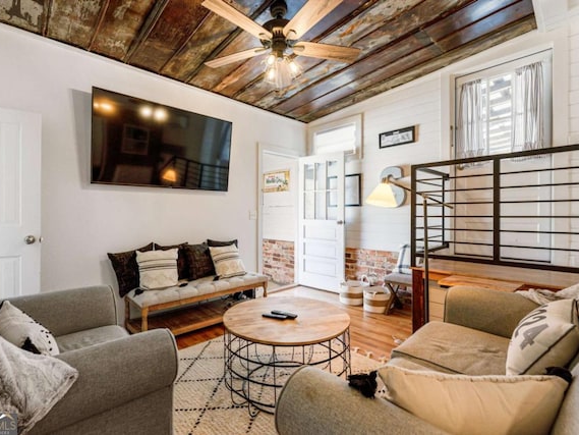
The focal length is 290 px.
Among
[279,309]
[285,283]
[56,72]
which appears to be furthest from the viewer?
[285,283]

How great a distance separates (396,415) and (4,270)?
2752mm

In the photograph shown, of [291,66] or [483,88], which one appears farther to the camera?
[483,88]

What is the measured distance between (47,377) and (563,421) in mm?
1444

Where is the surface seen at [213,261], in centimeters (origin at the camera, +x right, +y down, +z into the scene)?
(-87, 50, 330)

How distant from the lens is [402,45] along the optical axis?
2.93 m

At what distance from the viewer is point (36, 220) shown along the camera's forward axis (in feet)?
7.41

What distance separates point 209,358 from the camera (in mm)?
2346

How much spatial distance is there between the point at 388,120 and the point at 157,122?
2.85 metres

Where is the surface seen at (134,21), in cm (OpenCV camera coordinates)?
(-123, -155, 229)

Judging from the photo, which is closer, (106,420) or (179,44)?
(106,420)

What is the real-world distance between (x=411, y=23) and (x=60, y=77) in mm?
3132

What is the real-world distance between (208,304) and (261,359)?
130 centimetres

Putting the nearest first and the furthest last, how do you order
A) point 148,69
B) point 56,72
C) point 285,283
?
point 56,72
point 148,69
point 285,283

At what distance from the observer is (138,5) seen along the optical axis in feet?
6.97

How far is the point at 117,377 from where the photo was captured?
41.7 inches

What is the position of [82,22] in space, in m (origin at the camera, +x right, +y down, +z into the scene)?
(-1.65, -1.55, 2.28)

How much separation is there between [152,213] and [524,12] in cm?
395

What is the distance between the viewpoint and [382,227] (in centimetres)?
395

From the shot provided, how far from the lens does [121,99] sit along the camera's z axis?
2744 mm

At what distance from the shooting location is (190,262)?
3.14 metres

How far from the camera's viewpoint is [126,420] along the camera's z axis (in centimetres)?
114

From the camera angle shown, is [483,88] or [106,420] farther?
[483,88]
